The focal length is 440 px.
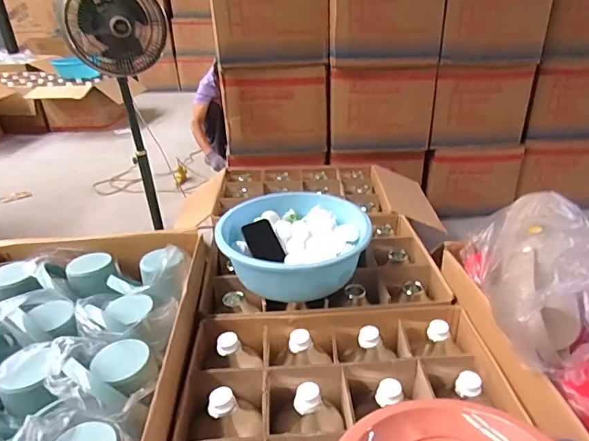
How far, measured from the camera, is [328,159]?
1.876 meters

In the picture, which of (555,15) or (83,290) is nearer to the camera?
(83,290)

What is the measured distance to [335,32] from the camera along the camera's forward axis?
158.0cm

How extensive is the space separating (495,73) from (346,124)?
0.615 m

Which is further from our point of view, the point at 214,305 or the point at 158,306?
the point at 214,305

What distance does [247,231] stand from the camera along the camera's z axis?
1074 mm

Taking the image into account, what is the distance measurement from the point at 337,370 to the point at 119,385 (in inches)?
14.86

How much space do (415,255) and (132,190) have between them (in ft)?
5.412

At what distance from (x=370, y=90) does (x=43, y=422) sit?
4.778 feet

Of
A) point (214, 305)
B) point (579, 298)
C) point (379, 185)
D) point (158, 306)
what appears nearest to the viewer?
point (579, 298)

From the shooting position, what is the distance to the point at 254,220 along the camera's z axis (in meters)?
1.102

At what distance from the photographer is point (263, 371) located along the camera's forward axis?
823 mm

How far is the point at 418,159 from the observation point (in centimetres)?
182.9

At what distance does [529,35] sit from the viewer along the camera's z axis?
1610mm

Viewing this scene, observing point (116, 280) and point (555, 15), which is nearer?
point (116, 280)

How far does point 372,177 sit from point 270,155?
459 millimetres

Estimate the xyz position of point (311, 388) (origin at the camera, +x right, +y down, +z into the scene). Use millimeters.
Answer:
(31, 292, 760)

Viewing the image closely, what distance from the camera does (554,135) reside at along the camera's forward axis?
1.771 m

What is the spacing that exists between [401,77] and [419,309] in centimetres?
102.7

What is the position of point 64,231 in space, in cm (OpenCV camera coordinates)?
(-102.1, 4.8, 205.0)

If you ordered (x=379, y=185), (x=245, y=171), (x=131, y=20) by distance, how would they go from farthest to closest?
1. (x=245, y=171)
2. (x=379, y=185)
3. (x=131, y=20)

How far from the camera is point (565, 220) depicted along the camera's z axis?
2.800 feet

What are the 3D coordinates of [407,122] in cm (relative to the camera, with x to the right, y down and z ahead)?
(45.9, -39.8, 174.5)
